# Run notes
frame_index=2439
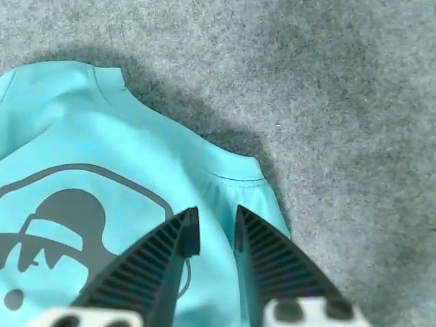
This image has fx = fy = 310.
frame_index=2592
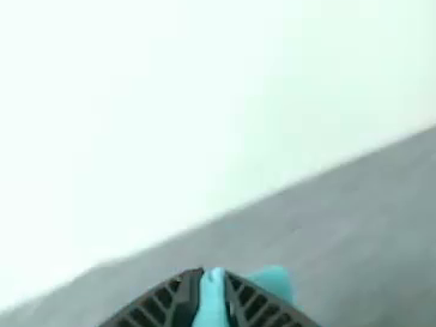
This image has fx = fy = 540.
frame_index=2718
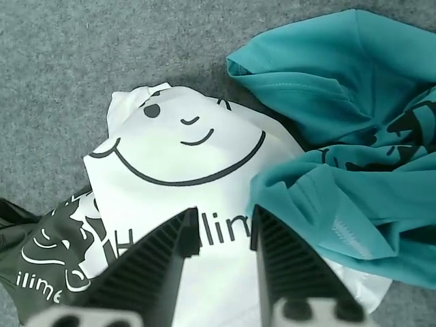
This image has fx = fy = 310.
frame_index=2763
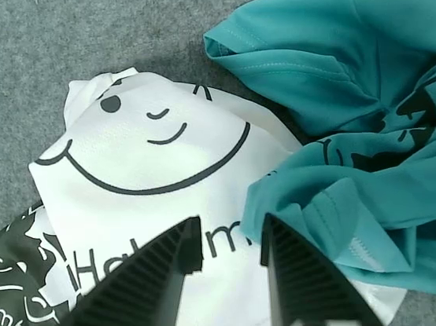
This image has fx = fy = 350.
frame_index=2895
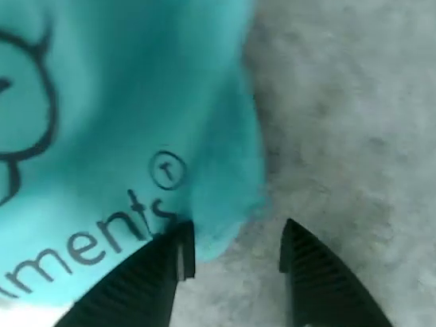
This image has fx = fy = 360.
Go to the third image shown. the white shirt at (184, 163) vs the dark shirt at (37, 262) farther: the dark shirt
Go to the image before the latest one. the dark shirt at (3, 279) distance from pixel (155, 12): 0.229 m
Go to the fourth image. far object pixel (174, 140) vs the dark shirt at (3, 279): the dark shirt at (3, 279)
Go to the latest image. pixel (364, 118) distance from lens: 0.137 m
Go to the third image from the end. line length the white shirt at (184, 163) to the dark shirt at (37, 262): 0.192 m
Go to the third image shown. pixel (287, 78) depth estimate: 0.239 m
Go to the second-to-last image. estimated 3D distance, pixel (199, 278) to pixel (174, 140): 0.066 m
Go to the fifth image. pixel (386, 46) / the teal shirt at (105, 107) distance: 0.100 m
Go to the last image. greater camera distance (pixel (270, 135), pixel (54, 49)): pixel (270, 135)
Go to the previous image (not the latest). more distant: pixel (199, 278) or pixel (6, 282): pixel (6, 282)
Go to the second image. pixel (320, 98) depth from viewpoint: 0.495 m
